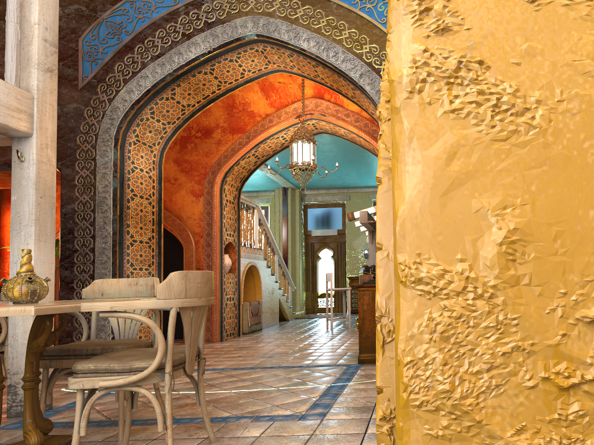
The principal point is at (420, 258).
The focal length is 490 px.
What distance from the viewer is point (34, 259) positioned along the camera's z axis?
4359 millimetres

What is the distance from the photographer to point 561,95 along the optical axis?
2.00 feet

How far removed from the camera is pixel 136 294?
4190mm

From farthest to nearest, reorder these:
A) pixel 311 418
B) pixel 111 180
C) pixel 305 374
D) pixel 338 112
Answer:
pixel 338 112 → pixel 111 180 → pixel 305 374 → pixel 311 418

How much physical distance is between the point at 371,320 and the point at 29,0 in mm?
4764

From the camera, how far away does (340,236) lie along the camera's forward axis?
17.7 meters

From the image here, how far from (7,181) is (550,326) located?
905 cm

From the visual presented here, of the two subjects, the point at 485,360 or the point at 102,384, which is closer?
the point at 485,360

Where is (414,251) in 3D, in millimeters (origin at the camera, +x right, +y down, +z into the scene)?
(-2, -8, 604)

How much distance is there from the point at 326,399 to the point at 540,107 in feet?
14.1

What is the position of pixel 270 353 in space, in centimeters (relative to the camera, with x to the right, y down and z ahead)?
(-228, 150, 779)

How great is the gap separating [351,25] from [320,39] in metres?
0.46

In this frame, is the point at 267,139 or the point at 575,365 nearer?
the point at 575,365

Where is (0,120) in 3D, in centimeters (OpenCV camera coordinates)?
(-343, -113, 405)

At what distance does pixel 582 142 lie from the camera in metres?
0.61

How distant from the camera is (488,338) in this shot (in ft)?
1.95

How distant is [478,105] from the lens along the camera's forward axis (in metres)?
0.61

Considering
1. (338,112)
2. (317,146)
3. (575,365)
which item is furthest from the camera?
(317,146)

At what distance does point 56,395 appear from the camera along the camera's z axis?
514 cm

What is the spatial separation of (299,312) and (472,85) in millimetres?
15952

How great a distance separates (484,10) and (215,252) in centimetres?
984

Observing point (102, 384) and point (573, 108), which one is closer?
point (573, 108)

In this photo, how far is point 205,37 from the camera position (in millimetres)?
6502
